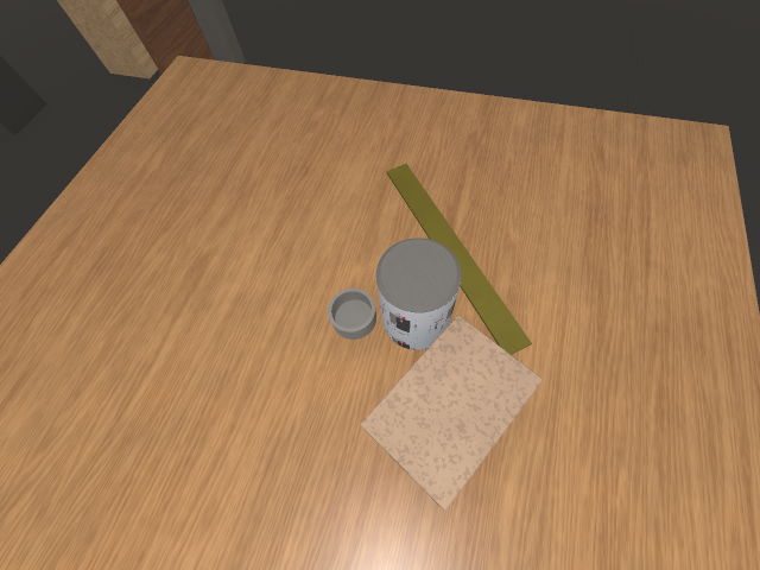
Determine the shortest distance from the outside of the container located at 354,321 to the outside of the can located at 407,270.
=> 7 millimeters
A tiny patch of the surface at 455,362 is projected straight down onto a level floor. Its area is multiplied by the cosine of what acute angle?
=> 0°
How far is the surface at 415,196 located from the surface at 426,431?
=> 301 millimeters
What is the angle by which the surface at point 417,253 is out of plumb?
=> 90°
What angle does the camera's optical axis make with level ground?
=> 62°
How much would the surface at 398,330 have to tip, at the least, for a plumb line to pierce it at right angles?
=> 90°
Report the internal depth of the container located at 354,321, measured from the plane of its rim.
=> 21 millimeters
